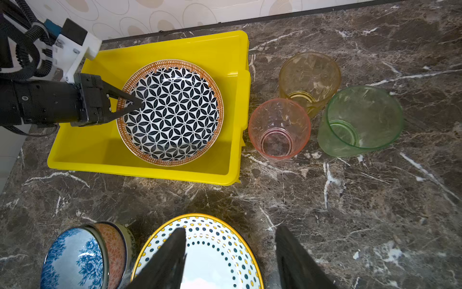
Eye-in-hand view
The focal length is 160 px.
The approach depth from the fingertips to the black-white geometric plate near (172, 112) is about 10.4 in.
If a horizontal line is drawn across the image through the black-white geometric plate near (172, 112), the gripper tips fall below it.
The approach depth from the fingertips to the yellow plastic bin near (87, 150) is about 9.9 in.
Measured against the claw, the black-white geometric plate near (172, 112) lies left.
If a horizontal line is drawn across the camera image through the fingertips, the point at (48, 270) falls below it.
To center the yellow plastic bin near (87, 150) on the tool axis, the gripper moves 12.3 in to the left and 3.4 in down.
